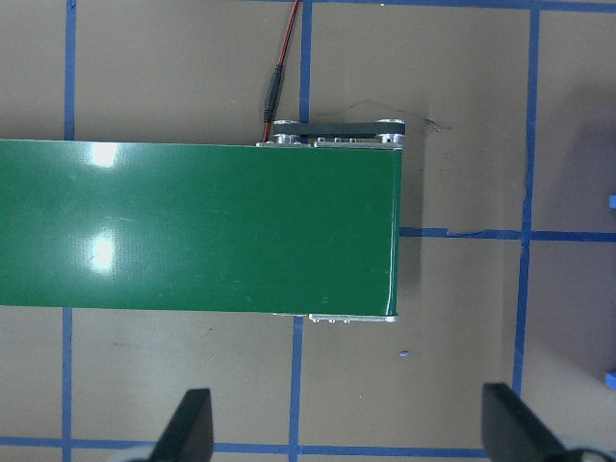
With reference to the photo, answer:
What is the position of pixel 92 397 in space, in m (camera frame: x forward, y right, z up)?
(0.476, -0.237, -0.182)

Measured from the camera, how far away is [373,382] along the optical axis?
0.479m

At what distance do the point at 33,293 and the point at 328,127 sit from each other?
307 mm

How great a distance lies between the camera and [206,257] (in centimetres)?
40.2

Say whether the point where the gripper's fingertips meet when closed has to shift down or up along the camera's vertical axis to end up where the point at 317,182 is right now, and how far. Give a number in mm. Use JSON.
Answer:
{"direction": "up", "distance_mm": 101}

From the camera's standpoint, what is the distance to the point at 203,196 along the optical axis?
0.400 meters

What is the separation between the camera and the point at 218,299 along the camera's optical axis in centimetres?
40.4

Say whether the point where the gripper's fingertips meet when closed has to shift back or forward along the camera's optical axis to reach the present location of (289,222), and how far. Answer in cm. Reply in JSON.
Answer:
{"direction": "forward", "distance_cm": 24.3}

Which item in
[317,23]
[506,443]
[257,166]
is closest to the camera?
[506,443]

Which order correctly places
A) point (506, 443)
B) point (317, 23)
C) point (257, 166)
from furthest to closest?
point (317, 23), point (257, 166), point (506, 443)

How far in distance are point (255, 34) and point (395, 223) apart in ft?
0.798

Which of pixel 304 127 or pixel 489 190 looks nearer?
pixel 304 127

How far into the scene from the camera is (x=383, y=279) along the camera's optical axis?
0.406m

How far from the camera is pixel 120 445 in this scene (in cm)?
48.0

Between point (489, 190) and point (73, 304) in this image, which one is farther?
point (489, 190)

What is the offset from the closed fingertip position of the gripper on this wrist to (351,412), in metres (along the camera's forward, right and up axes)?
(0.321, 0.030, -0.139)

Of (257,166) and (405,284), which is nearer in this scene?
(257,166)

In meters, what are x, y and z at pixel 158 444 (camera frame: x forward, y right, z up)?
(0.112, -0.039, -0.054)

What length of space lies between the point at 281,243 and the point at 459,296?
20.8 centimetres

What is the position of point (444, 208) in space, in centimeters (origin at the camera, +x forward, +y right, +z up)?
(47.1, 13.8, 2.1)

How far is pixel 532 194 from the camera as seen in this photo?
47.1cm

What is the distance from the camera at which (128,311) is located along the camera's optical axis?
1.548ft

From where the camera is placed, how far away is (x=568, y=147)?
1.537ft

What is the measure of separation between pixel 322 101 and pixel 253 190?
13.2 centimetres

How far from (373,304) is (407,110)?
206 mm

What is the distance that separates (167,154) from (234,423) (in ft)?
0.957

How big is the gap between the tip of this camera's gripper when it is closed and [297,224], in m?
0.252
